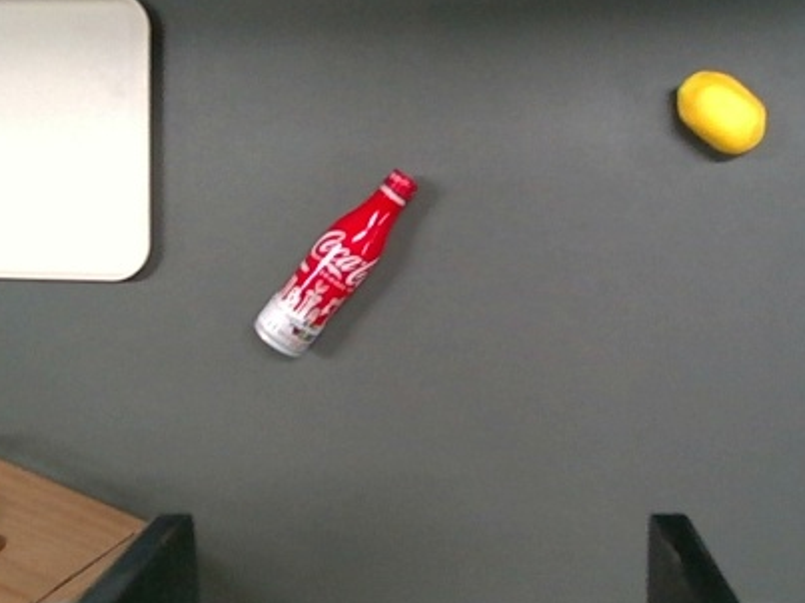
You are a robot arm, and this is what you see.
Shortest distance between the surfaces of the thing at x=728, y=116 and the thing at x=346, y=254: 23 cm
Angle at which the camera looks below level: 80°
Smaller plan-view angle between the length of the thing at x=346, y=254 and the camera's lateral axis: 50°
